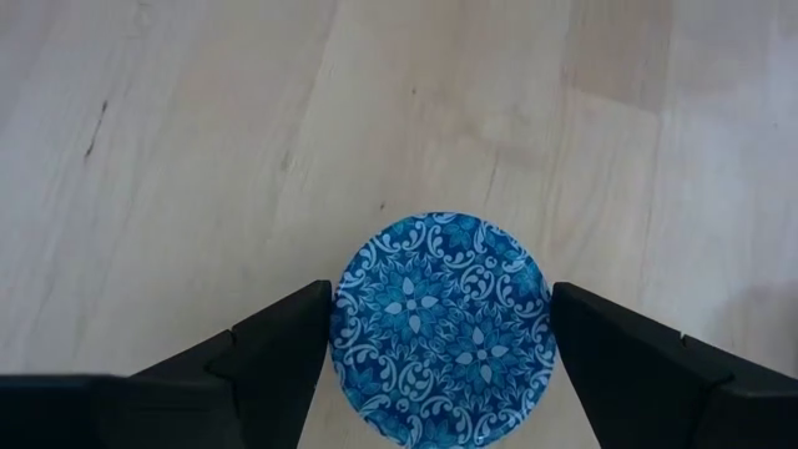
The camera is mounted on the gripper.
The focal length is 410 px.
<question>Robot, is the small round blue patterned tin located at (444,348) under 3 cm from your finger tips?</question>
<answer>Yes.</answer>
